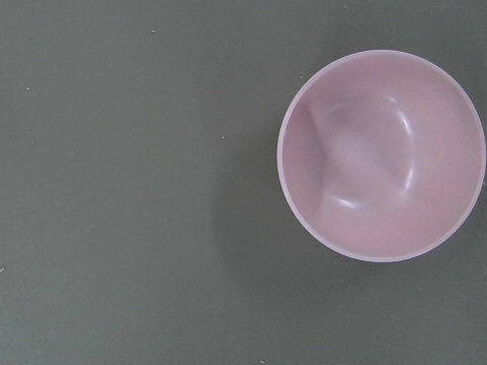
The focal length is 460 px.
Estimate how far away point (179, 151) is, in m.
0.34
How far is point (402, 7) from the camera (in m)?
0.35
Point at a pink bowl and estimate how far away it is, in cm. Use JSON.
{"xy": [381, 148], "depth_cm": 34.0}
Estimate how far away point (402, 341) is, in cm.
34.2
